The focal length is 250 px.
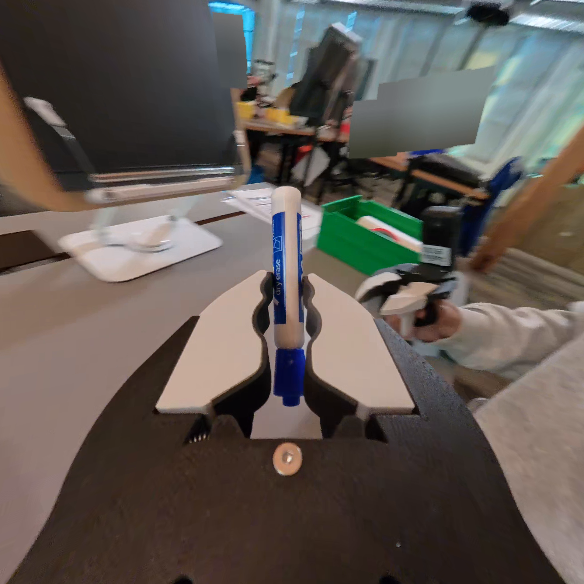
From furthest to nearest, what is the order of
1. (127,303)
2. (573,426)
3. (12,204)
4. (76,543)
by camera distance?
(12,204) > (127,303) > (573,426) > (76,543)

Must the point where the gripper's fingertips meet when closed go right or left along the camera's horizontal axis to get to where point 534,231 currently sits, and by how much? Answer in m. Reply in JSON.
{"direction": "right", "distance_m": 3.281}

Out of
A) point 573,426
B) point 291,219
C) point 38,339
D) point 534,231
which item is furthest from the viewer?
point 534,231

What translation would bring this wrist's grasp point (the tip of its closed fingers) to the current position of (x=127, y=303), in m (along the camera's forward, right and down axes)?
(0.205, -0.233, 0.025)

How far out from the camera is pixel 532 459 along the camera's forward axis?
0.257m

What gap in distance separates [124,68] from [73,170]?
144 millimetres

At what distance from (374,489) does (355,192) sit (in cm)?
438.8

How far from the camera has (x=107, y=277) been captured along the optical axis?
372 millimetres

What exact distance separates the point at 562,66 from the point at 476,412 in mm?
7072

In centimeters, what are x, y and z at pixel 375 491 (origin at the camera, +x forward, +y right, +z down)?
(4.5, 1.5, 3.7)

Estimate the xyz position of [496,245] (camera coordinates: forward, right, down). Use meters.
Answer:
(2.397, 2.001, -0.460)

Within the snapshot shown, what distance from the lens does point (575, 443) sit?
0.237 metres

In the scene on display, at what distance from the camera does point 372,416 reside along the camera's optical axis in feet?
0.205

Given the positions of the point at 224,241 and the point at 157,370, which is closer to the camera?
the point at 157,370

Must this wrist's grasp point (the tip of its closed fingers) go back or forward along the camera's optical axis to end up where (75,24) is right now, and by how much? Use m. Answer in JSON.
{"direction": "forward", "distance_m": 0.112}

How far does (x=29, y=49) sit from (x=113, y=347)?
30.5 cm

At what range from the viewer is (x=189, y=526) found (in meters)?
0.041

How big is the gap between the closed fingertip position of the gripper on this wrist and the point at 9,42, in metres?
0.345

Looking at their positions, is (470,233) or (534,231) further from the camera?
(534,231)

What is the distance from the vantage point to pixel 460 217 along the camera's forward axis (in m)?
0.305

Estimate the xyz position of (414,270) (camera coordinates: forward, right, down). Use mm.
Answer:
(342, 171, -30)

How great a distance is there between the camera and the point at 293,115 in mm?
1099

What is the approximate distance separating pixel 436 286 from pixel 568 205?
172.73 inches

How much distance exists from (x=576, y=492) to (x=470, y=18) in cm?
371.4

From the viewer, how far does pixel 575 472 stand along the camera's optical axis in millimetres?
230

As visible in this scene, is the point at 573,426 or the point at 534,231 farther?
the point at 534,231

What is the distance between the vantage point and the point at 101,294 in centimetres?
35.0
